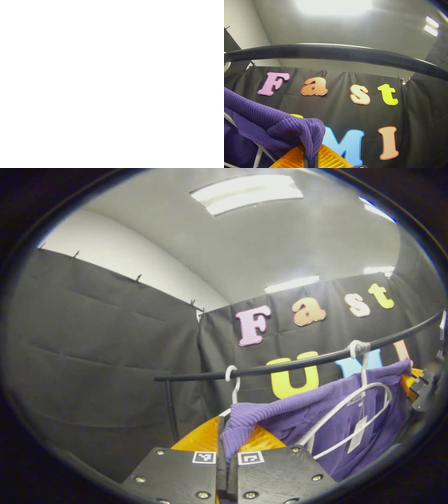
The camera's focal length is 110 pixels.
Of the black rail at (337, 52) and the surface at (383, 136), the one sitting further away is the surface at (383, 136).
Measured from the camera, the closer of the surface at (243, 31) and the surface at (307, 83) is the surface at (307, 83).
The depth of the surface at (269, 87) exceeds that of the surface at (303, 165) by 77.6cm.
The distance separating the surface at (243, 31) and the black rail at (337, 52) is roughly 203.9cm.
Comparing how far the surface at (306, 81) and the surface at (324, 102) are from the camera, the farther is the surface at (306, 81).
